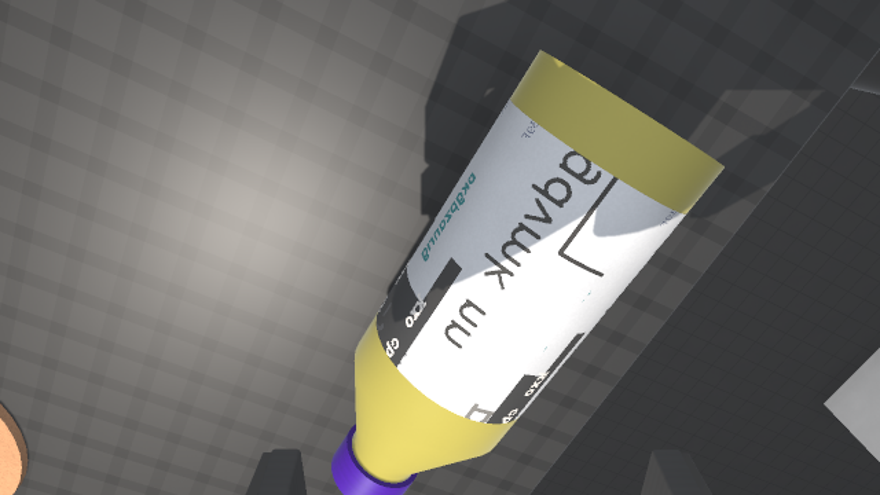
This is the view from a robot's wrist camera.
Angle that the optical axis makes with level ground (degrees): 65
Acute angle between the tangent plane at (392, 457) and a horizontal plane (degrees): 30
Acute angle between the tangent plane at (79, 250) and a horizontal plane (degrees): 0
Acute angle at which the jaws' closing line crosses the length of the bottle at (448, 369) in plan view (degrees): 60
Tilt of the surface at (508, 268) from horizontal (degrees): 26
